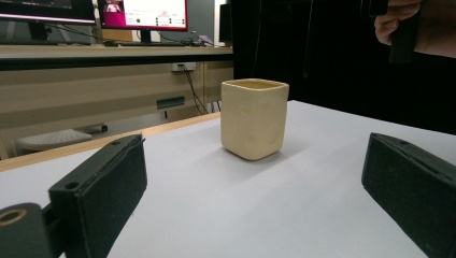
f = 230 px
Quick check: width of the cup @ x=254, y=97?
About 97 mm.
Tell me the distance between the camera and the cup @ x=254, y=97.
The depth is 308 mm.
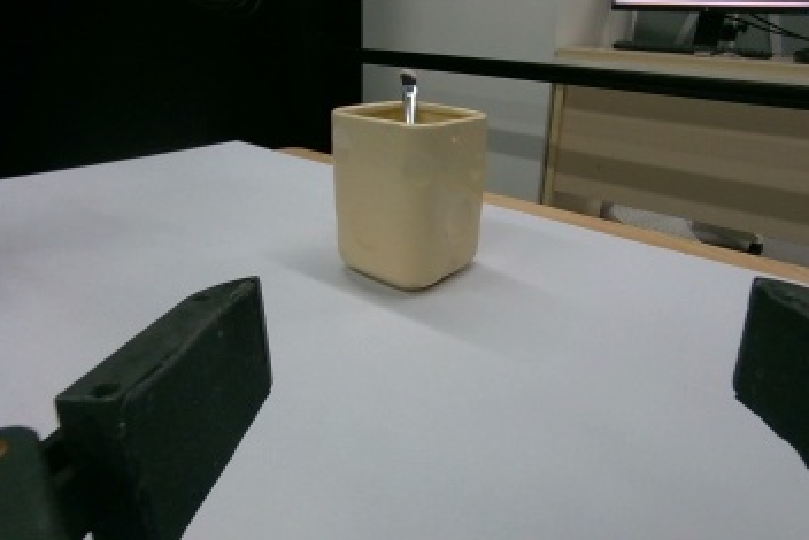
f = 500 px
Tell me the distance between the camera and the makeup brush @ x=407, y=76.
The depth is 360 mm.
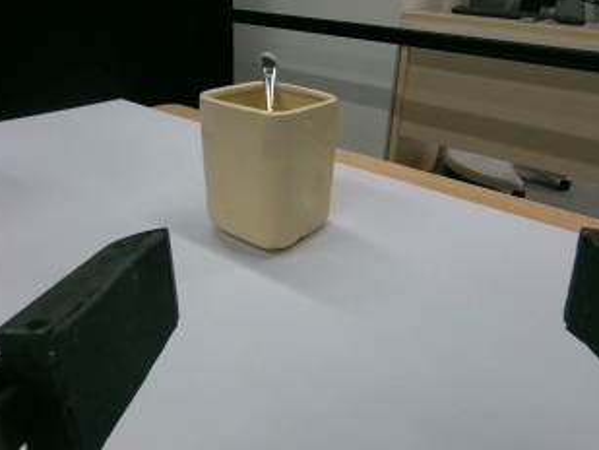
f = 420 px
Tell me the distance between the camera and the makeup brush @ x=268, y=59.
The depth is 343 mm.
